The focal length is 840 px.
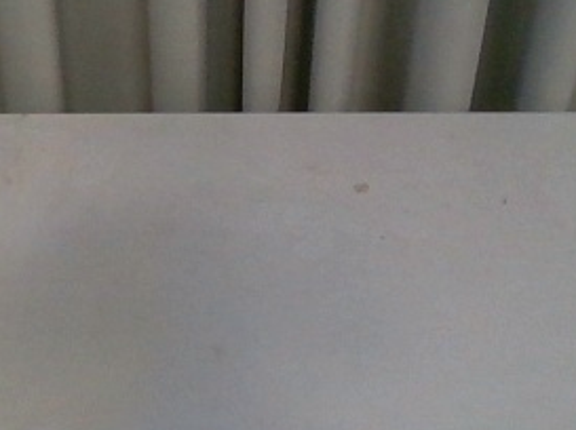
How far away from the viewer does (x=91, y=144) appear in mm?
503

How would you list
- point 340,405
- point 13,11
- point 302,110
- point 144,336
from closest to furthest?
1. point 340,405
2. point 144,336
3. point 13,11
4. point 302,110

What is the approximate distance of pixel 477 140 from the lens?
1.755 ft

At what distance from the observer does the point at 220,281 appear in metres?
0.397

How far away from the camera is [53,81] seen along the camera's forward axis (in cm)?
56.1

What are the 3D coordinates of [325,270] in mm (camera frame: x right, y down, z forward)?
(17, 26, 409)

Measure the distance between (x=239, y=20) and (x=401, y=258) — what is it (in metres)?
0.226

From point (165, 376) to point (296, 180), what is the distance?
0.564ft

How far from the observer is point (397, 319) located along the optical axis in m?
0.382

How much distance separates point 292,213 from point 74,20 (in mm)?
227

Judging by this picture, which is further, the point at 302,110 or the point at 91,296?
the point at 302,110

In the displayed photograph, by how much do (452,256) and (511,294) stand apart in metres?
0.036

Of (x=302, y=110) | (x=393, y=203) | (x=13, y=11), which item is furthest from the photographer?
(x=302, y=110)

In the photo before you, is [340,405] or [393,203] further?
[393,203]

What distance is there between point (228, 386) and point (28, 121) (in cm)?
27.0

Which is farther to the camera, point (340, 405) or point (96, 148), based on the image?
point (96, 148)

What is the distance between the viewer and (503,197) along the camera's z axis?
1.565 feet

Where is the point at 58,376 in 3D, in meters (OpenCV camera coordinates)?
(-0.094, 0.066, 0.335)

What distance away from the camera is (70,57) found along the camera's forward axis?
573 millimetres

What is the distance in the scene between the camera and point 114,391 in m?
0.331

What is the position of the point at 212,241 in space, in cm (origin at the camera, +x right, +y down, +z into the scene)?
(-3.9, 1.3, 42.3)

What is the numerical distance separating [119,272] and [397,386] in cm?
13.9

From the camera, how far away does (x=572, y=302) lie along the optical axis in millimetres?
402
